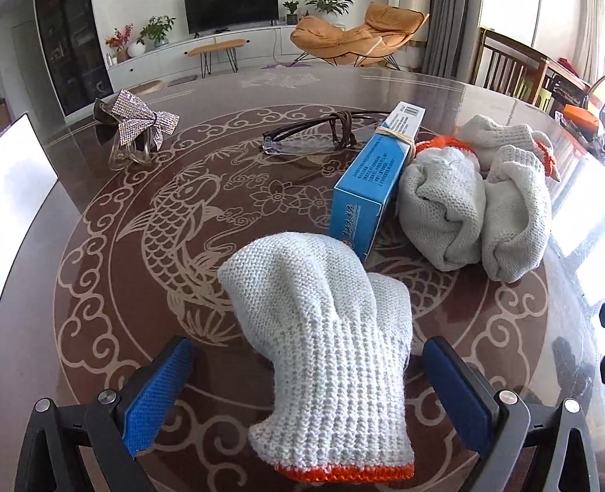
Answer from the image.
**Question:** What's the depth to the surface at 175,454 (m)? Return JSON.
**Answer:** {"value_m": 0.078}

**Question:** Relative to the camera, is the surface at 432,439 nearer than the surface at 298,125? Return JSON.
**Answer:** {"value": true}

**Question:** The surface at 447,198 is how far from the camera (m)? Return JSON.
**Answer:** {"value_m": 0.100}

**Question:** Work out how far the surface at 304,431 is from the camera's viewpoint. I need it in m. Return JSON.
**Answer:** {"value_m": 0.058}

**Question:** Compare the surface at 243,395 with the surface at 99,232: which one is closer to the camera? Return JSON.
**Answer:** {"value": "surface at 243,395"}

